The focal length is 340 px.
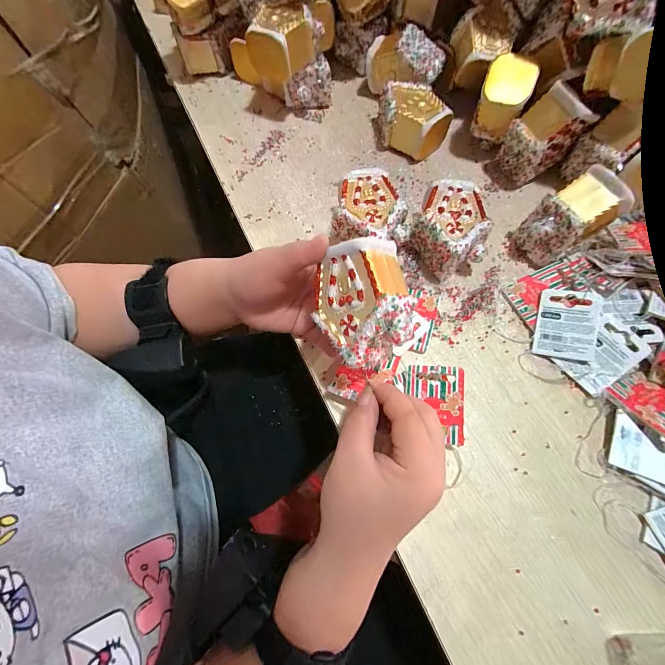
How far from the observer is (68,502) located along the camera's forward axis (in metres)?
0.18

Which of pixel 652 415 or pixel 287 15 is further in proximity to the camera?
pixel 287 15

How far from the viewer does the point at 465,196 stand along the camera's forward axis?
310 millimetres

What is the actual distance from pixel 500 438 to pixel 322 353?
159 mm

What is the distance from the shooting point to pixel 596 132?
0.33 meters

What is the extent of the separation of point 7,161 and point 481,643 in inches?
24.74

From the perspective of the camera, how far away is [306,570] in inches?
8.10

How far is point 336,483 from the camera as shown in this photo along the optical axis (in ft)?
0.67

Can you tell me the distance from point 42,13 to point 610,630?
2.603 ft

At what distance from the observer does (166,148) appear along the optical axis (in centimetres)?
63.7

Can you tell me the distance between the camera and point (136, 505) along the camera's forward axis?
0.22 m

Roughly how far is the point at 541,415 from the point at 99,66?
698 millimetres

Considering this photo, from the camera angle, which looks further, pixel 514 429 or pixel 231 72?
pixel 231 72

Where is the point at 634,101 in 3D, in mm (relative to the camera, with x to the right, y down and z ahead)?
(272, -208, 302)

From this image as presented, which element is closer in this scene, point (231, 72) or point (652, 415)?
point (652, 415)

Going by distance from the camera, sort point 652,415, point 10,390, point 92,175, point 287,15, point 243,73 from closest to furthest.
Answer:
1. point 10,390
2. point 652,415
3. point 287,15
4. point 243,73
5. point 92,175

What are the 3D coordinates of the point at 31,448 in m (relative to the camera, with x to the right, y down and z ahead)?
(-0.166, 0.064, 0.185)

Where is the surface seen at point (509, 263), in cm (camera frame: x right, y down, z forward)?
(17.6, -6.9, 33.5)

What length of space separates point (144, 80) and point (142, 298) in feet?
1.94

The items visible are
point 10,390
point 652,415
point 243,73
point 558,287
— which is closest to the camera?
point 10,390

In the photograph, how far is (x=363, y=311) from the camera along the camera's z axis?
0.22 meters

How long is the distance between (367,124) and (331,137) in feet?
0.17

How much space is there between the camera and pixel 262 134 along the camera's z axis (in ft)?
1.32
